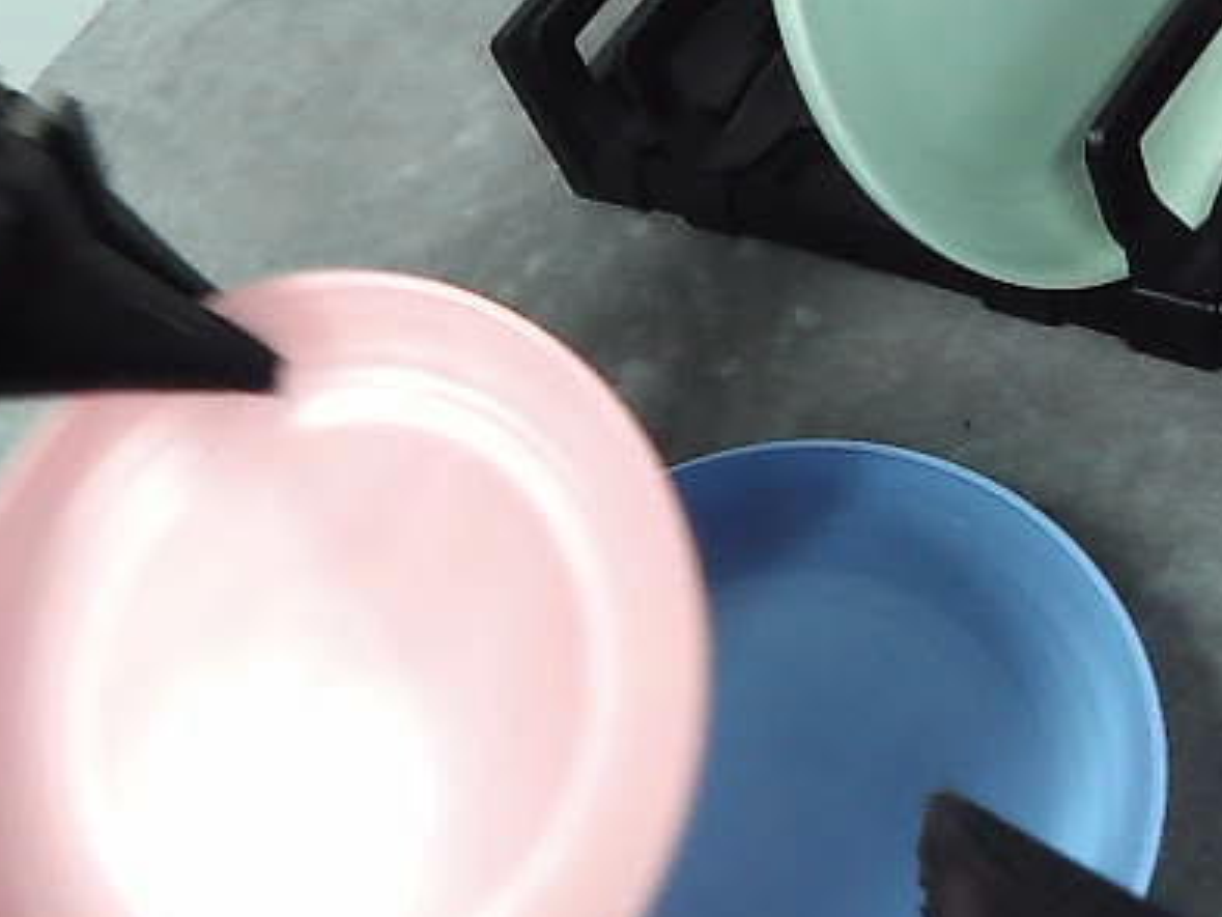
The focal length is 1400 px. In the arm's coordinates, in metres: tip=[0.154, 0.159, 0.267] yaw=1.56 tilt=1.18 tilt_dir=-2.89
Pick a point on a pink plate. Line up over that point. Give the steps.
Pink plate: at (306, 697)
Going straight down, the gripper lands: below the image
Error right in the image ≈ -0.112 m
Error up in the image ≈ 0.131 m
Image right, in the arm's axes = (cos(yaw), sin(yaw)) = (cos(1.56), sin(1.56)) = (0.011, 1.000)
Image up, in the arm's axes = (-sin(yaw), cos(yaw)) = (-1.000, 0.011)
Move = error right · image right + error up · image up = -0.112 · (0.011, 1.000) + 0.131 · (-1.000, 0.011) = (-0.132, -0.111) m
Goal = tip + move = (0.154, 0.159) + (-0.132, -0.111) = (0.022, 0.048) m
Distance to move = √((-0.132)² + (-0.111)²) = 0.172 m
Lined up before moving (within 0.02 m)? 0.172 ≥ 0.02, so no
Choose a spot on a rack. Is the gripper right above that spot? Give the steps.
Rack: at (651, 48)
Going straight down, the gripper lands: below the image
Error right in the image ≈ -0.010 m
Error up in the image ≈ 0.385 m
Image right, in the arm's axes = (cos(yaw), sin(yaw)) = (cos(1.56), sin(1.56)) = (0.011, 1.000)
Image up, in the arm's axes = (-sin(yaw), cos(yaw)) = (-1.000, 0.011)
Move = error right · image right + error up · image up = -0.010 · (0.011, 1.000) + 0.385 · (-1.000, 0.011) = (-0.385, -0.006) m
Goal = tip + move = (0.154, 0.159) + (-0.385, -0.006) = (-0.231, 0.153) m
Distance to move = √((-0.385)² + (-0.006)²) = 0.385 m
Lined up (within 0.02 m)? 0.385 ≥ 0.02, so no
